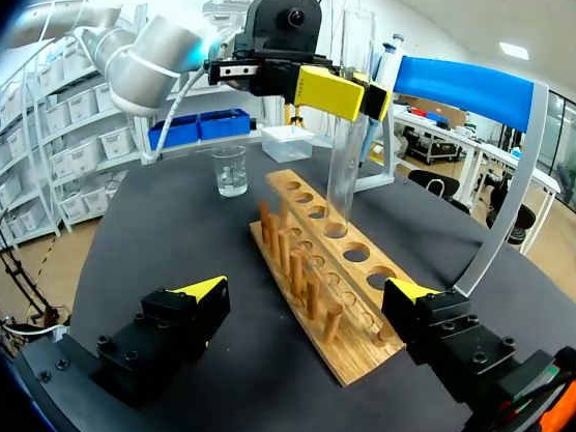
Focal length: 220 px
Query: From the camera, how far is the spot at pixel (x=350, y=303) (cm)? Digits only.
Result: 20.1
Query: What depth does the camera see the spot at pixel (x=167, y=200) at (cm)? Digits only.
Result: 39.8
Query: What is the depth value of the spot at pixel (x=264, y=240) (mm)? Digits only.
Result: 278
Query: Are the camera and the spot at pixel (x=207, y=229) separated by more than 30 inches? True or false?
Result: False.
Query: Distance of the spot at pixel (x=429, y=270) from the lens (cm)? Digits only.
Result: 23.9
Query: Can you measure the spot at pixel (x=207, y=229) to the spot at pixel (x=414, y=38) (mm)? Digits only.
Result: 4066
